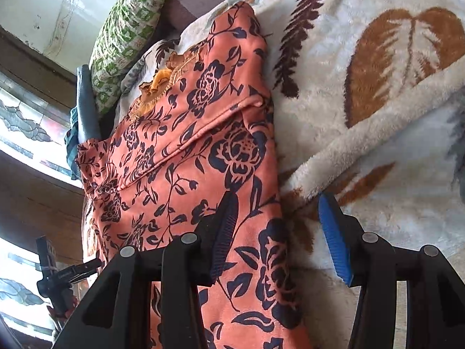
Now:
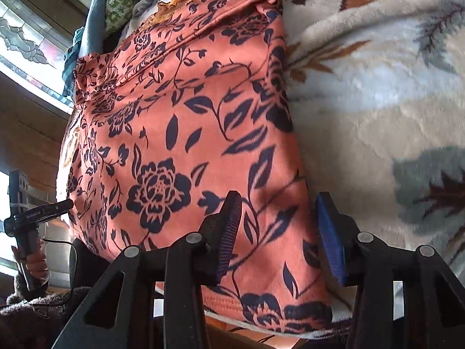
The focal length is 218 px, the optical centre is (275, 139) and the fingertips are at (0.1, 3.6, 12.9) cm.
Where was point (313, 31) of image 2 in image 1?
[315, 170]
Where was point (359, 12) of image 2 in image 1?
[375, 130]
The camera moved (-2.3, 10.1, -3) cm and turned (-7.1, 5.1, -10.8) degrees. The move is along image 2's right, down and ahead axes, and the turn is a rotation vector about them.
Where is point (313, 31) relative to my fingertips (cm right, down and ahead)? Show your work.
Match in image 1: (315, 170)
Lens distortion: too large to triangulate
Estimated depth ≈ 17.5 cm
Right of the camera ≈ 3.4 cm
Down from the camera ≈ -9.6 cm
From the fingertips = (right, down, depth) − fingertips = (3.4, -9.6, 17.5) − (0.1, 3.6, 12.9) = (3.3, -13.2, 4.6) cm
Would closing now pinch that exact spot? no
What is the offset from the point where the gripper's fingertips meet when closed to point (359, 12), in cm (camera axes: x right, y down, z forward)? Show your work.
Match in image 1: (375, 130)
Lens distortion: too large to triangulate
Estimated depth ≈ 16.1 cm
Right of the camera ≈ 7.6 cm
Down from the camera ≈ -11.4 cm
From the fingertips = (right, down, depth) − fingertips = (7.6, -11.4, 16.1) − (0.1, 3.6, 12.9) = (7.5, -15.0, 3.2) cm
Would closing now pinch that exact spot? no
